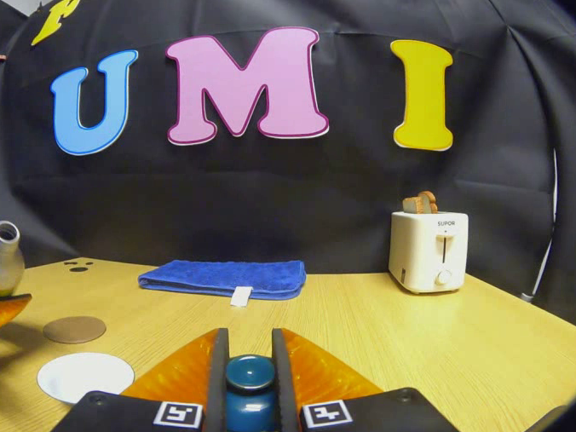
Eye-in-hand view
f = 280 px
Between the blue folded towel at 221,278 and the teacup at 252,411, the distance is 52.2 cm.
In camera coordinates, the brown round coaster at 74,329 has a depth of 28.0 cm.
The estimated depth of the spot at pixel 214,375 from the camera is 8.8 cm.
Between the white toaster at 428,250 and the blue folded towel at 221,278, the one more in the foreground is the white toaster.
